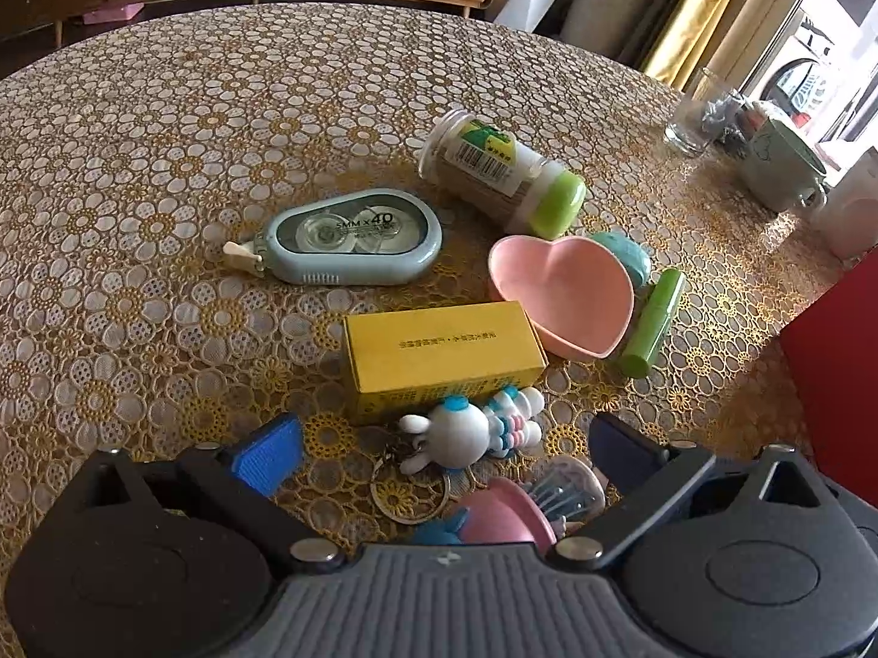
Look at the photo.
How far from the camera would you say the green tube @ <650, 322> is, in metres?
Roughly 0.213 metres.
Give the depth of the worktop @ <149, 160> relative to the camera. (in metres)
Roughly 0.206 metres.
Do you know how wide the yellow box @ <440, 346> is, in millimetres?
Roughly 32 millimetres.
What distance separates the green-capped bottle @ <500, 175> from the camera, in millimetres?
Roughly 209 millimetres.
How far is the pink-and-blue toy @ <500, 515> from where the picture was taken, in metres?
Roughly 0.130 metres.
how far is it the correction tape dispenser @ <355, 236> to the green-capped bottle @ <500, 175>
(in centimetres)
Roughly 7.4 centimetres.
